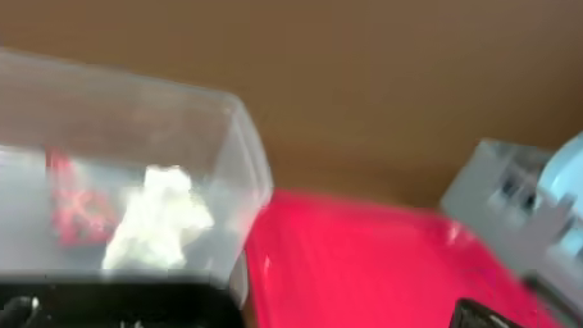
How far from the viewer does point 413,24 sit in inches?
24.25

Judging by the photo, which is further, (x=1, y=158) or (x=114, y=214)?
(x=1, y=158)

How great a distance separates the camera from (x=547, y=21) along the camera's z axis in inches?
26.27

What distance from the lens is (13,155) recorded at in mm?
389

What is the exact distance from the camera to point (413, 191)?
61.0 centimetres

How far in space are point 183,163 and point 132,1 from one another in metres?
0.225

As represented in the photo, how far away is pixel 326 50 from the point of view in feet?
1.974

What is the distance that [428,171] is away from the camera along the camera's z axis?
701mm

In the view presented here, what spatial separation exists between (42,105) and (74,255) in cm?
17.6

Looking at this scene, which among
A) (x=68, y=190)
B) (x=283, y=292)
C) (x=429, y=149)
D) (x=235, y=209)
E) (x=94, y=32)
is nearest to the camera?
(x=68, y=190)

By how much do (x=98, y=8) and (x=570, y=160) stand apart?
2.054 ft

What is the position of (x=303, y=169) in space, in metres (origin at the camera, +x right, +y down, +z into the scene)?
(0.014, 0.008, 0.564)

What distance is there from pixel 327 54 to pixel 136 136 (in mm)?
309

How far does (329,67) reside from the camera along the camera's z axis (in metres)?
0.615

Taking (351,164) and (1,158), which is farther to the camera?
(351,164)

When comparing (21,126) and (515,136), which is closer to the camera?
(21,126)

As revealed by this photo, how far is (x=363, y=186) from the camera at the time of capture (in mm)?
576

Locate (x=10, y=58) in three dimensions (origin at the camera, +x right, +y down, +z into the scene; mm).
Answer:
(-251, -95, 350)

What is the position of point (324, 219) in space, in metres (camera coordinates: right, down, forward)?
(0.036, 0.062, 0.465)

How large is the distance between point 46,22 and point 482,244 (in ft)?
1.932

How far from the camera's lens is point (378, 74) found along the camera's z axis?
64.2 centimetres

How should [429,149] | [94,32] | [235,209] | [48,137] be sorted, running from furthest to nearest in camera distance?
[429,149] > [94,32] > [48,137] > [235,209]

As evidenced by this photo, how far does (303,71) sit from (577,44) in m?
0.447
